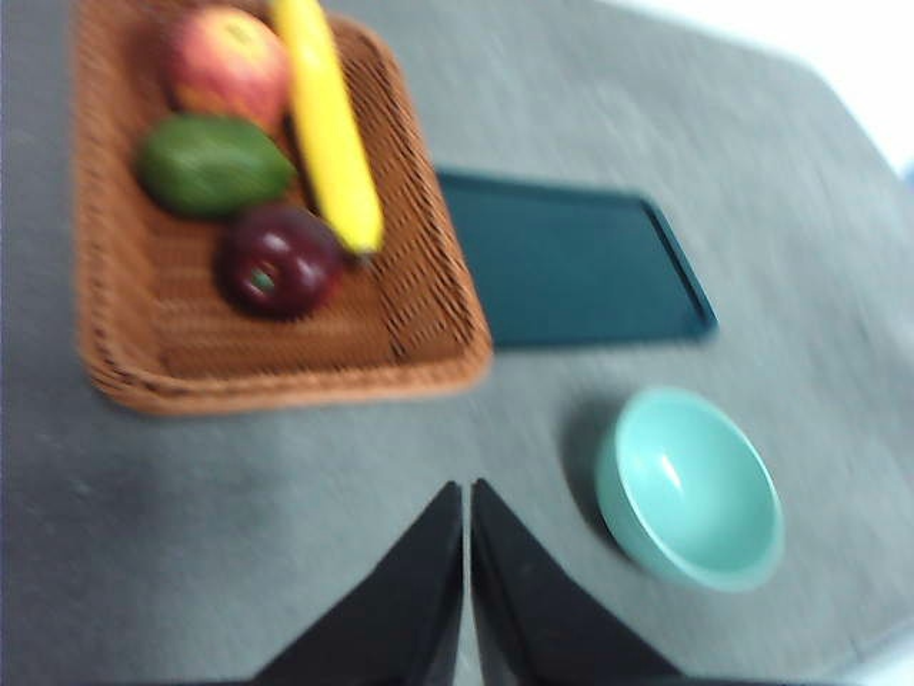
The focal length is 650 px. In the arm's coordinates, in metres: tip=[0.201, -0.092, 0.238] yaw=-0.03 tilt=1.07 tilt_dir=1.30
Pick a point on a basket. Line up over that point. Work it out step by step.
Basket: pixel (144, 345)
Going straight down, the gripper lands: below the image
Gap right in the image ≈ -0.090 m
Gap up in the image ≈ 0.138 m
Image right, in the arm's axes = (cos(yaw), sin(yaw)) = (cos(-0.03), sin(-0.03)) = (1.000, -0.030)
Image up, in the arm's axes = (-sin(yaw), cos(yaw)) = (0.030, 1.000)
Move = gap right × image right + gap up × image up = -0.090 × (1.000, -0.030) + 0.138 × (0.030, 1.000) = (-0.086, 0.141) m
Target = tip + move = (0.201, -0.092) + (-0.086, 0.141) = (0.115, 0.049) m
Length of the move = √((-0.086)² + 0.141²) = 0.165 m
Lined up to begin with (within 0.02 m)? 0.165 ≥ 0.02, so no
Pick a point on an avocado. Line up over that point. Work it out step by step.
Avocado: pixel (216, 163)
Going straight down, the gripper lands: below the image
Gap right in the image ≈ -0.083 m
Gap up in the image ≈ 0.235 m
Image right, in the arm's axes = (cos(yaw), sin(yaw)) = (cos(-0.03), sin(-0.03)) = (1.000, -0.030)
Image up, in the arm's axes = (-sin(yaw), cos(yaw)) = (0.030, 1.000)
Move = gap right × image right + gap up × image up = -0.083 × (1.000, -0.030) + 0.235 × (0.030, 1.000) = (-0.076, 0.237) m
Target = tip + move = (0.201, -0.092) + (-0.076, 0.237) = (0.125, 0.145) m
Length of the move = √((-0.076)² + 0.237²) = 0.249 m
Lined up to begin with (within 0.02 m)? 0.249 ≥ 0.02, so no
